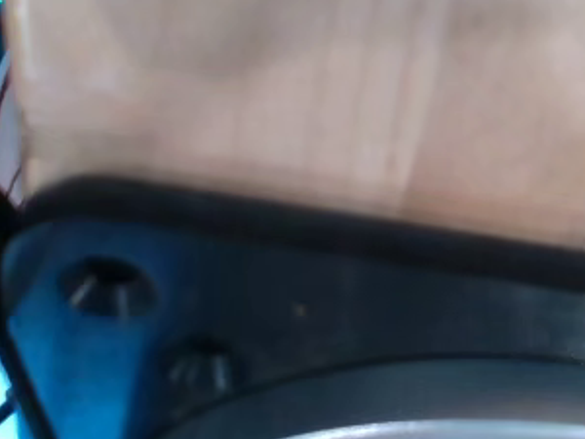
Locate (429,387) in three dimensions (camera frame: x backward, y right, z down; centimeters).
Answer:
(-14.3, 1.6, 2.0)

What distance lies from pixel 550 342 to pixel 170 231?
4.7cm

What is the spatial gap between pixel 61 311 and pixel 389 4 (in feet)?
0.199

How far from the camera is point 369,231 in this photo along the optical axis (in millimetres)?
137

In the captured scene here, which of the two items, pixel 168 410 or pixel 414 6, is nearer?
pixel 414 6

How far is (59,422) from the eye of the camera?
16.8cm

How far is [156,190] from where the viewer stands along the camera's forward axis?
137 mm

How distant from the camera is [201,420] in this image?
159 mm

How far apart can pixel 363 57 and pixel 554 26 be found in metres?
0.019

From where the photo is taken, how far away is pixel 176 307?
14.5 centimetres

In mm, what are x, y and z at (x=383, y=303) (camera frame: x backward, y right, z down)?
(-140, 11, 10)

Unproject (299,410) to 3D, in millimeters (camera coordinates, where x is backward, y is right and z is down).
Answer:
(-148, 1, 24)

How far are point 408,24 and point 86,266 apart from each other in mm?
52

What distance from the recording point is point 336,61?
0.120 m

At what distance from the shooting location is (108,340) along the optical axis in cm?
15.2

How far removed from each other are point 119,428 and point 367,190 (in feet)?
0.184

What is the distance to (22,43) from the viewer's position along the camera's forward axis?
4.88 inches

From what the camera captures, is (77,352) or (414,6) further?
(77,352)

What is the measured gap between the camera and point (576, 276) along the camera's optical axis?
0.136m
